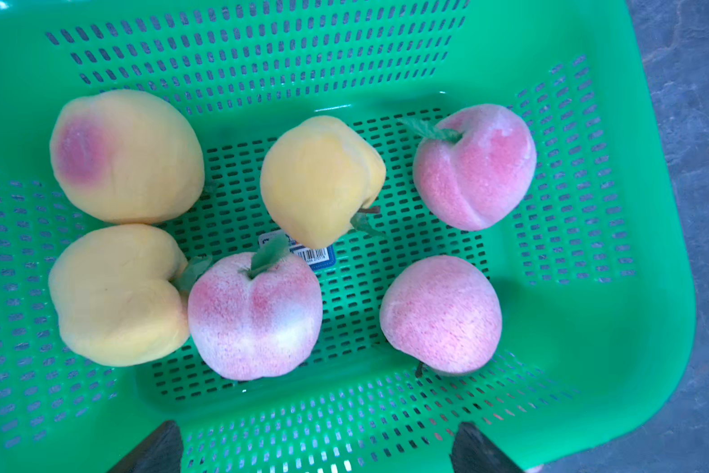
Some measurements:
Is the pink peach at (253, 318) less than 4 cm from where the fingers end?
Nope.
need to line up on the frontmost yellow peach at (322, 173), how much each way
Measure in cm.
Right by 0.6 cm, up by 5.6 cm.
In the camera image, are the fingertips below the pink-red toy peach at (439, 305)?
Yep.
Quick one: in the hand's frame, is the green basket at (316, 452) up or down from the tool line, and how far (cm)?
Down by 7.2 cm.
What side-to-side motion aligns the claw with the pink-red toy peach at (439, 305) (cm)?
Right by 7.2 cm.
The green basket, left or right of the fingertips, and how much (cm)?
Right by 0.2 cm.
